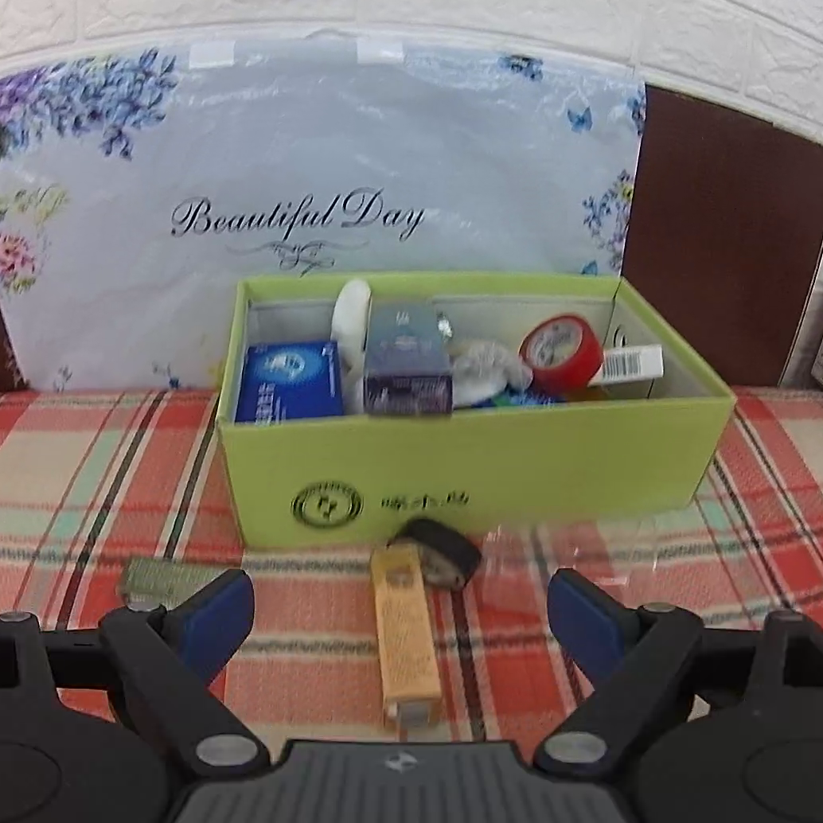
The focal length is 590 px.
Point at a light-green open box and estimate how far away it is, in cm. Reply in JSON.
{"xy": [472, 469], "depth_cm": 29.3}
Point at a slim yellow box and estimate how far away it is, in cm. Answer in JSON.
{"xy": [404, 636], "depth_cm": 24.2}
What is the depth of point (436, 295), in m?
0.40
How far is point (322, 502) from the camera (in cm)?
29.3
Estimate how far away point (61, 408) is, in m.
0.41
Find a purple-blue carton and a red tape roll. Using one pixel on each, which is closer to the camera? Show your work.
Purple-blue carton: at (408, 365), depth: about 26.2 cm
Red tape roll: at (561, 353), depth: about 31.9 cm
Comparison: 26.2 < 31.9
Closer to the camera: purple-blue carton
